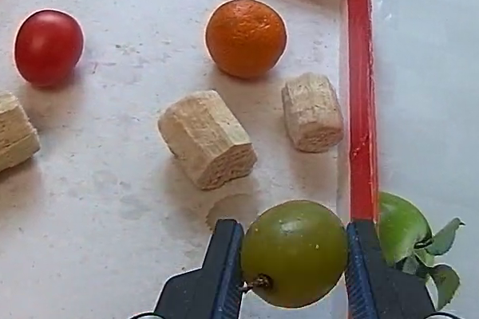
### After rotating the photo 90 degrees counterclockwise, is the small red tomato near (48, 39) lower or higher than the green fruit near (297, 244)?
Lower.

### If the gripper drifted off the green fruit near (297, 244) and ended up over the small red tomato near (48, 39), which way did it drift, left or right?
Left.

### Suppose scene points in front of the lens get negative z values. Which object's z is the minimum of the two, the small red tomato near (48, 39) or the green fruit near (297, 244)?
The small red tomato.

